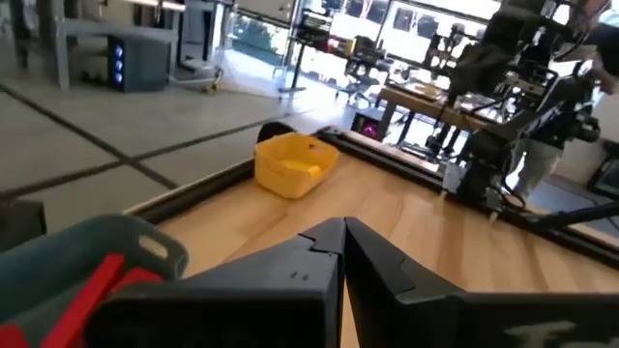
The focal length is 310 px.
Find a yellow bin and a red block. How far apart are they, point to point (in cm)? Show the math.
Yellow bin: pixel (295, 159), depth ≈ 61.1 cm
Red block: pixel (61, 333), depth ≈ 21.5 cm
Difference across the image ≈ 20.1 cm
Depth difference = 61.1 - 21.5 = 39.6 cm
Straight-line distance = sqrt(difference across the image^2 + depth difference^2) = sqrt(20.1^2 + 39.6^2) = 44.4 cm
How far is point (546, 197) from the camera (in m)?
3.231
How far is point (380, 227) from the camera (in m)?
0.499
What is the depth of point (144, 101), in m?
2.938
